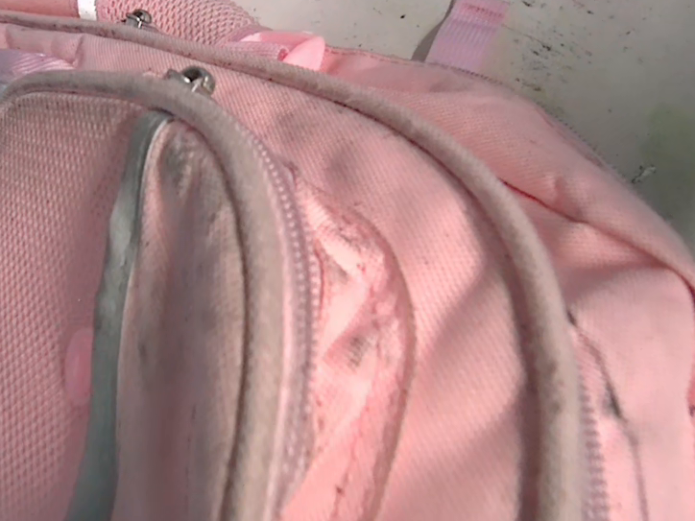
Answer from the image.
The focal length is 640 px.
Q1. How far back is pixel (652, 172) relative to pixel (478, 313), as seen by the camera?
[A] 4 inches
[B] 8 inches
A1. B

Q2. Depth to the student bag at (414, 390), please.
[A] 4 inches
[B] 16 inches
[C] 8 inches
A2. A

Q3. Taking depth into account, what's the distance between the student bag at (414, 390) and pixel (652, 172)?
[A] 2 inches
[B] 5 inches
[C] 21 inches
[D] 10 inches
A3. D

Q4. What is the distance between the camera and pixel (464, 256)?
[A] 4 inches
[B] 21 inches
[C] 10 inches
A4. A

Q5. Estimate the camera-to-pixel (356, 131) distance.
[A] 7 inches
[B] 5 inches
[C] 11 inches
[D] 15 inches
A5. B

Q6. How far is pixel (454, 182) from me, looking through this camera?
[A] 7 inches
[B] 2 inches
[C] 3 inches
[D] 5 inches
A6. D

